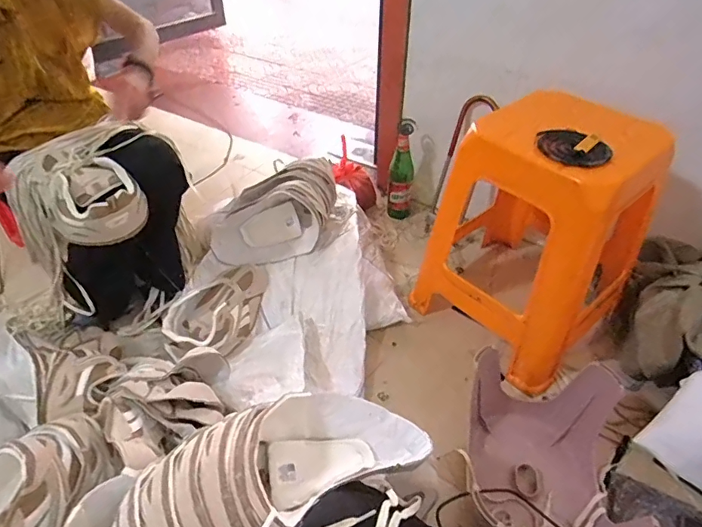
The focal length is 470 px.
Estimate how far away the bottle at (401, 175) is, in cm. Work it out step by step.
Edge pixels: (406, 118), (397, 219)
True size ≈ 29.2 cm
Size in pixels = √((406 - 397)² + (219 - 118)²) = 101 px
Distance = focal length · true size / size in pixels = 470 · 29.2 / 101 = 135.9 cm
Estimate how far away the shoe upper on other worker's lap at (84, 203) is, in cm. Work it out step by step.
Edge pixels: (42, 198), (147, 198)
True size ≈ 19.6 cm
Size in pixels = 147 - 42 = 105 px
Distance = focal length · true size / size in pixels = 470 · 19.6 / 105 = 87.7 cm
